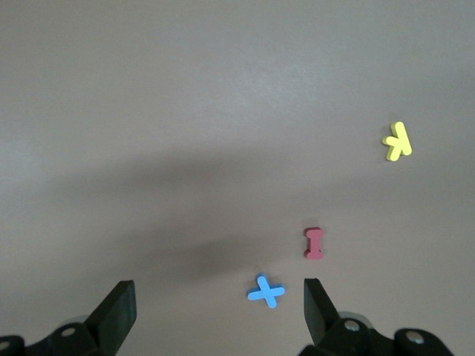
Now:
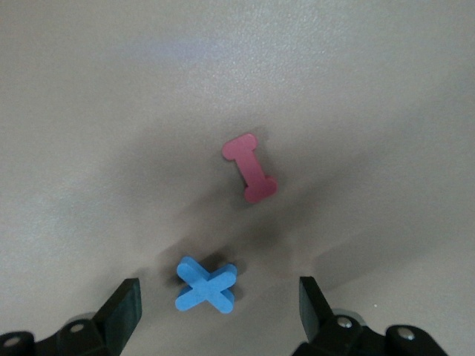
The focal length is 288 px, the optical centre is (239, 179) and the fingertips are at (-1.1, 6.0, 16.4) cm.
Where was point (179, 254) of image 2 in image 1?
[259, 271]
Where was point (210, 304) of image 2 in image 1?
[265, 301]
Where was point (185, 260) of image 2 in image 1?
[262, 275]
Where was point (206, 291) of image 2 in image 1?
[266, 293]
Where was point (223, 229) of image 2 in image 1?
[287, 266]
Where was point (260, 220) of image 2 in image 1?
[306, 268]
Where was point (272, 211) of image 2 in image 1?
[316, 266]
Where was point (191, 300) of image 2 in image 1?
[257, 296]
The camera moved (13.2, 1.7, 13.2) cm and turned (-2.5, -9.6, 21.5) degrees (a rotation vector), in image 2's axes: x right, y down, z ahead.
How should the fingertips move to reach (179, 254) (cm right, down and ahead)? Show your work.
Same point in image 1: (259, 271)
Lens distortion: small
Without the rotation = (259, 271) rotated by (2.5, 9.6, -21.5) degrees = (338, 238)
Parallax in x = 338 - 179 = 159 px
Pixels from centre = 338 - 239 = 99 px
Depth = (focal length * move right - pixels from centre * move ahead) / parallax = (288 * 13.2 - 99 * 13.2) / 159 = (3801.6 - 1306.8) / 159 = 2494.8 / 159 = 15.7 cm
Right of the camera = (x - centre x) * depth / focal length = (179 - 239) * 15.7 / 288 = -3.3 cm
Down from the camera = (y - centre y) * depth / focal length = (254 - 179) * 15.7 / 288 = 4.1 cm
From the fingertips = (right, down, depth) - fingertips = (-3.3, 4.1, 15.7) - (-1.1, 6.0, 16.4) = (-2.2, -1.9, -0.7) cm
Between the fingers? no
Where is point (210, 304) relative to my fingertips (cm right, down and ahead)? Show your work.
Same point in image 1: (265, 301)
Lens distortion: small
Without the rotation = (265, 301) rotated by (2.5, 9.6, -21.5) degrees = (355, 264)
Parallax in x = 355 - 210 = 145 px
Pixels from centre = 355 - 239 = 116 px
Depth = (focal length * move right - pixels from centre * move ahead) / parallax = (288 * 13.2 - 116 * 13.2) / 145 = (3801.6 - 1531.2) / 145 = 2270.4 / 145 = 15.7 cm
Right of the camera = (x - centre x) * depth / focal length = (210 - 239) * 15.7 / 288 = -1.6 cm
Down from the camera = (y - centre y) * depth / focal length = (304 - 179) * 15.7 / 288 = 6.8 cm
From the fingertips = (right, down, depth) - fingertips = (-1.6, 6.8, 15.7) - (-1.1, 6.0, 16.4) = (-0.5, 0.8, -0.7) cm
Between the fingers? yes
